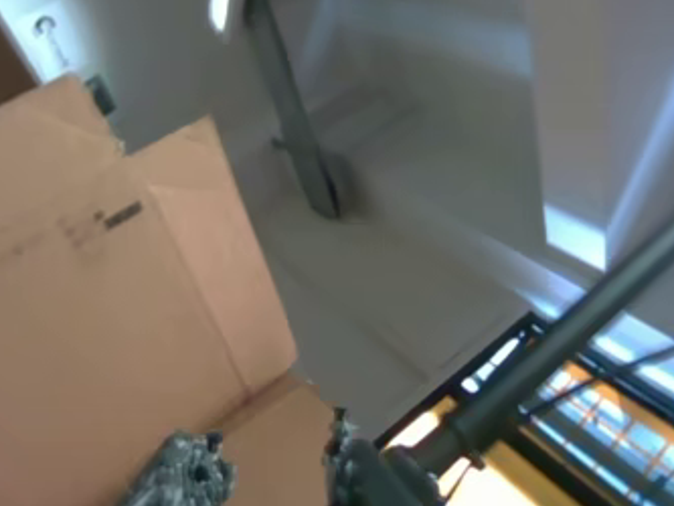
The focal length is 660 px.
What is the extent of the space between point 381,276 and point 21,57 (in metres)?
2.45

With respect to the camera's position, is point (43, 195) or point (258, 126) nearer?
point (43, 195)

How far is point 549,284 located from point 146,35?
295.5 centimetres

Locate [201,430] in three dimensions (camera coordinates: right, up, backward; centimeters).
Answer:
(-29.3, -37.9, -140.2)

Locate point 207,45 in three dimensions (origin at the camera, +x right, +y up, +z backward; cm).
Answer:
(-91.6, 146.1, -451.0)

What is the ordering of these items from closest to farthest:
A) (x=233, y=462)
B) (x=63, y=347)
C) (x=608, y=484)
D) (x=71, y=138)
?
(x=71, y=138) < (x=63, y=347) < (x=233, y=462) < (x=608, y=484)

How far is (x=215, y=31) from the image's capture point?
14.434 feet

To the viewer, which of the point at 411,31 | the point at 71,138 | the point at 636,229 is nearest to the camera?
the point at 71,138

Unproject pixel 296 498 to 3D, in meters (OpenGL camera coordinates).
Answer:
(-0.076, -0.444, -1.201)

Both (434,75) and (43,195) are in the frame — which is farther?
(434,75)

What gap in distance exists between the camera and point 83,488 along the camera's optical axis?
126.5 centimetres

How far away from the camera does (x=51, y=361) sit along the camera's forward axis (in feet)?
3.55

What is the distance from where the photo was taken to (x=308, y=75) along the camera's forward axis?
15.107 ft

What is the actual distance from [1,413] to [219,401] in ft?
1.49

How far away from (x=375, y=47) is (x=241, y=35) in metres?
0.95

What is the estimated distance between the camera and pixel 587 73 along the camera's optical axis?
7.724 ft

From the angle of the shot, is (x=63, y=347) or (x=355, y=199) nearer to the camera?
(x=63, y=347)

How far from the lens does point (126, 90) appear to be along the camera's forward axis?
14.169ft

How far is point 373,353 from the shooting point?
12.268 ft

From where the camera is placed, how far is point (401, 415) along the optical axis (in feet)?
11.11

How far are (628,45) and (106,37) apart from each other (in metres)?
3.16

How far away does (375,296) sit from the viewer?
4.07 metres

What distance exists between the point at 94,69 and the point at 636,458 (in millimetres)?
3802
